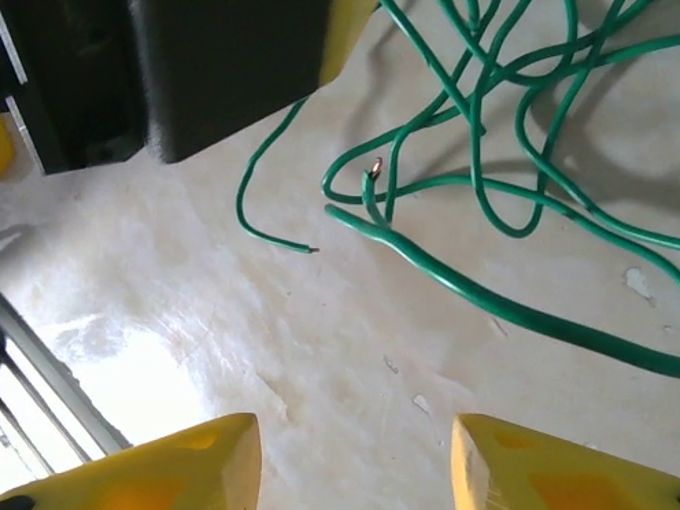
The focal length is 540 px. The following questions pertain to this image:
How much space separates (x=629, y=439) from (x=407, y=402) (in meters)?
0.071

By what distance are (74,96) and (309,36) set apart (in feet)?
0.139

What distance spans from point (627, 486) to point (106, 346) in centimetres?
26.4

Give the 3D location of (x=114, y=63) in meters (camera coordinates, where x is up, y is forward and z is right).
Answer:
(0.032, 0.091, -0.038)

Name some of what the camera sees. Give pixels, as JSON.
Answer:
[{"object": "green cables", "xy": [491, 298]}]

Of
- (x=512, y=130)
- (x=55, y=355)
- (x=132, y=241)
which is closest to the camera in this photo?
(x=512, y=130)

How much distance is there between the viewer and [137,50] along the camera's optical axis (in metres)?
0.087

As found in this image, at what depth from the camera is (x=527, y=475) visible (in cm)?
7.0

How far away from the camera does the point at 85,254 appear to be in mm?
283

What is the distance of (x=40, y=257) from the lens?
0.999 ft

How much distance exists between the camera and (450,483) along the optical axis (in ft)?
0.608

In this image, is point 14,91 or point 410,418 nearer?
point 14,91

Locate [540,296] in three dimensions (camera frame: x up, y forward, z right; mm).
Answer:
(-13, 166, 62)

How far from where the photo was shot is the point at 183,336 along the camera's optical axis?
0.249 metres

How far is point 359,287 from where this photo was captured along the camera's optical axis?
19.9cm

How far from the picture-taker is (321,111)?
20.3 centimetres

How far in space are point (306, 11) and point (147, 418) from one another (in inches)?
9.02

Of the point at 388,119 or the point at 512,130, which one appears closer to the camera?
the point at 512,130
